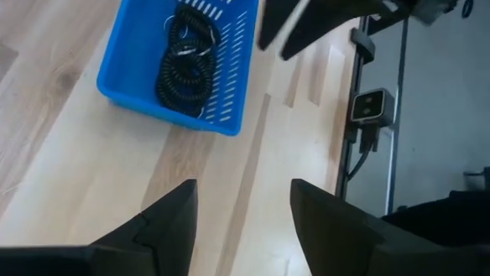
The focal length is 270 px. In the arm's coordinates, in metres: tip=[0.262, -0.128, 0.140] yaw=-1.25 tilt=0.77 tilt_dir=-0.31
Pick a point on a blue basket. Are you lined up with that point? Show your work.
Blue basket: pixel (138, 39)
Where the gripper would land if lowered vertically: (149, 202)
Gap right in the picture ≈ -0.022 m
Gap up in the picture ≈ 0.151 m
Picture right, in the arm's axes = (cos(yaw), sin(yaw)) = (cos(-1.25), sin(-1.25)) = (0.315, -0.949)
Picture up, in the arm's axes = (-sin(yaw), cos(yaw)) = (0.949, 0.315)
Move = gap right × picture right + gap up × picture up = -0.022 × (0.315, -0.949) + 0.151 × (0.949, 0.315) = (0.136, 0.068) m
New position = tip + move = (0.262, -0.128) + (0.136, 0.068) = (0.398, -0.060) m
Length of the move = √(0.136² + 0.068²) = 0.152 m
Lined up (within 0.02 m)? 0.152 ≥ 0.02, so no
